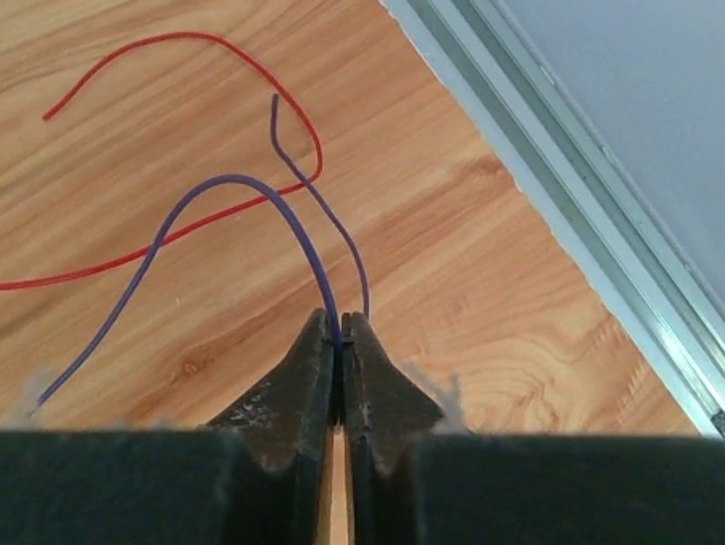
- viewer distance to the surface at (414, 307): 24 cm.
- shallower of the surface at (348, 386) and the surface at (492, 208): The surface at (348, 386).
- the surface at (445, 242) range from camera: 25 cm.
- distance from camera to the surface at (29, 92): 23 cm.
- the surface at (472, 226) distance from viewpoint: 25 cm.
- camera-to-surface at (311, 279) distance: 24 cm.
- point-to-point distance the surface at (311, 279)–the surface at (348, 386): 14 cm.
